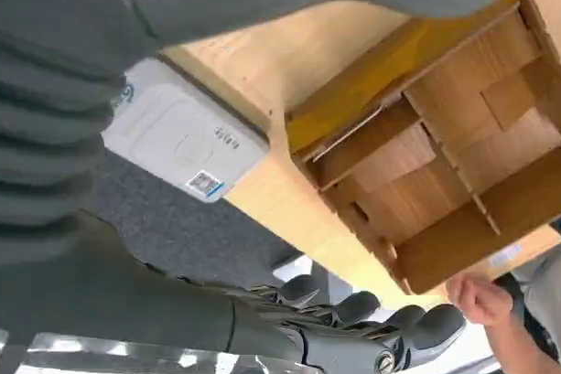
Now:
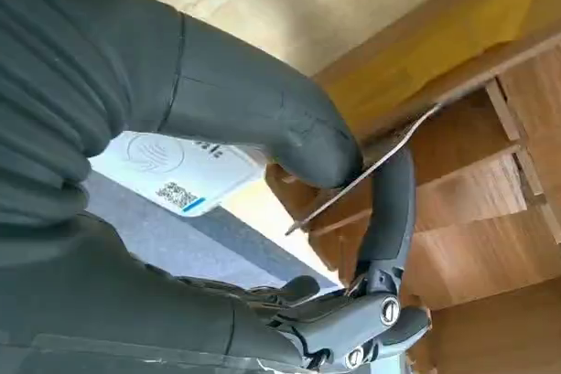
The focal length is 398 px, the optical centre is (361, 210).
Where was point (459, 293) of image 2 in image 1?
[411, 227]
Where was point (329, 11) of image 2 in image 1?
[306, 62]
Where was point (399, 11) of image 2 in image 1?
[346, 58]
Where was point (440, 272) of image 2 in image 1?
[394, 215]
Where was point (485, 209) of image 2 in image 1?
[413, 160]
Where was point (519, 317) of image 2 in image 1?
[447, 231]
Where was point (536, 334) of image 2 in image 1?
[458, 236]
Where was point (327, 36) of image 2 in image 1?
[306, 76]
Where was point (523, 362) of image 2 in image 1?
[454, 254]
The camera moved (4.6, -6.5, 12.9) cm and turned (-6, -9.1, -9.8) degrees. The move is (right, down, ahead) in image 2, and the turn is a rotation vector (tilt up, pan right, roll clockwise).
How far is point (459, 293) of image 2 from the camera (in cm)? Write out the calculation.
In image 1: (411, 227)
Lens distortion: small
Without the rotation = (411, 227) rotated by (6, 9.1, 9.8) degrees = (477, 199)
Disparity in y = 199 − 293 = -94 px
Pixels from centre = 199 − 210 = -11 px
Depth = (focal length × move down − pixels from centre × move ahead) / disparity = (398 × (-6.5) − (-11) × 12.9) / (-94) = (-2587 − (-141.9)) / (-94) = -2445.1 / (-94) = 26.0 cm
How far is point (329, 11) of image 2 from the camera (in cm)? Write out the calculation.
In image 1: (306, 62)
Lens distortion: small
Without the rotation = (306, 62) rotated by (6, 9.1, 9.8) degrees = (399, 11)
Disparity in x = 399 − 329 = 70 px
Pixels from centre = 399 − 361 = 38 px
Depth = (focal length × move right − pixels from centre × move ahead) / disparity = (398 × 4.6 − 38 × 12.9) / 70 = (1830.8 − 490.2) / 70 = 1340.6 / 70 = 19.2 cm
